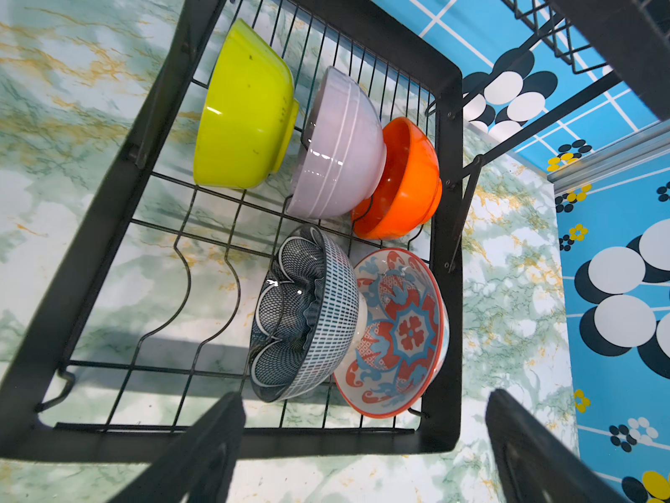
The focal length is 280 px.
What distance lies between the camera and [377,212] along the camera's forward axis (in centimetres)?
25.1

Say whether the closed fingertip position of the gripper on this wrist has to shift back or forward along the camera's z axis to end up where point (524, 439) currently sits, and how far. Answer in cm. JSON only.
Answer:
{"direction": "back", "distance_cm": 2.8}

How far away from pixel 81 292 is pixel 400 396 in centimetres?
21.8

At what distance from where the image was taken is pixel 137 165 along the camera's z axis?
195mm

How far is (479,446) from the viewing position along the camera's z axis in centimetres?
32.9

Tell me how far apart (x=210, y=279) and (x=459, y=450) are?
12.69 inches

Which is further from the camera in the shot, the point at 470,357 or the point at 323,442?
the point at 470,357

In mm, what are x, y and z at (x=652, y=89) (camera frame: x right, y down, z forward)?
(160, -76, 127)

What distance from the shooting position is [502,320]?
38.0 centimetres

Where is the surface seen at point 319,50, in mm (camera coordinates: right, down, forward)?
(-17, -229, 341)

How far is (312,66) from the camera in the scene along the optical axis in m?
0.338

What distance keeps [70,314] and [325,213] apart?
171mm

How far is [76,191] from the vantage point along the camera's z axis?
229 mm

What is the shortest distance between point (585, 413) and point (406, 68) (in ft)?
1.850

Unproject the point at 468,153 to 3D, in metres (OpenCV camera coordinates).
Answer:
(0.211, -0.143, 0.422)

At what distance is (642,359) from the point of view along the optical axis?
1.230 feet

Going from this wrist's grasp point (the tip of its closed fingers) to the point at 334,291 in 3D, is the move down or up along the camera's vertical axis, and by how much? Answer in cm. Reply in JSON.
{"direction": "up", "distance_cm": 2.7}

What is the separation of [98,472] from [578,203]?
29.25 inches

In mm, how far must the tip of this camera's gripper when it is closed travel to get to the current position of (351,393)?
146

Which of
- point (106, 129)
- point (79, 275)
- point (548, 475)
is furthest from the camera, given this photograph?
point (106, 129)

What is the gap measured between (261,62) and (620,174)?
2.041 feet

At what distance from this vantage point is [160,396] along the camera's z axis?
22.0cm

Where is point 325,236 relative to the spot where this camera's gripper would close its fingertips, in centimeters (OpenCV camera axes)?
(-1.4, -5.8, 9.2)

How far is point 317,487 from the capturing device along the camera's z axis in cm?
25.1

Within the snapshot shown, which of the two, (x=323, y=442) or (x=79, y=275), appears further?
(x=323, y=442)

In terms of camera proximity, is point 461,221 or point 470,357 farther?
point 470,357

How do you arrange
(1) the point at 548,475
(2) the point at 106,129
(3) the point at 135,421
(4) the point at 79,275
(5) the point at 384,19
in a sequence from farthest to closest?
(5) the point at 384,19
(2) the point at 106,129
(3) the point at 135,421
(4) the point at 79,275
(1) the point at 548,475
